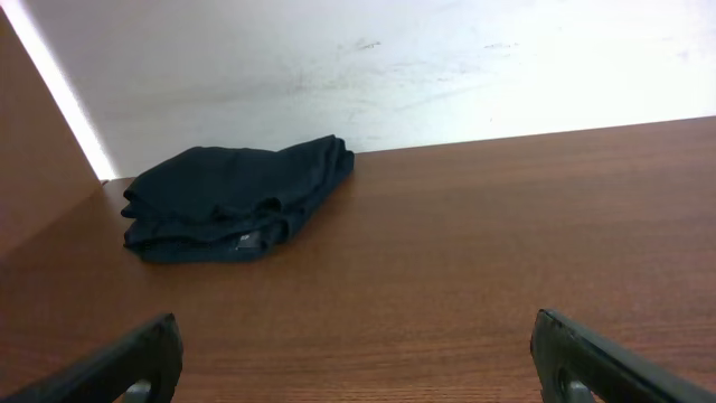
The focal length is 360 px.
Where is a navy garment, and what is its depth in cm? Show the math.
Position in the image: (225, 200)
Opposite edges: (121, 212), (328, 194)
Size in pixels = sqrt((328 - 121)^2 + (212 - 194)^2) = 208 px
True size: about 26.5 cm
Depth = focal length * true size / size in pixels = 360 * 26.5 / 208 = 45.9 cm
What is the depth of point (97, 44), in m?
0.575
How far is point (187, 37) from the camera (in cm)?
55.8
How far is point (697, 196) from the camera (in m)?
0.396
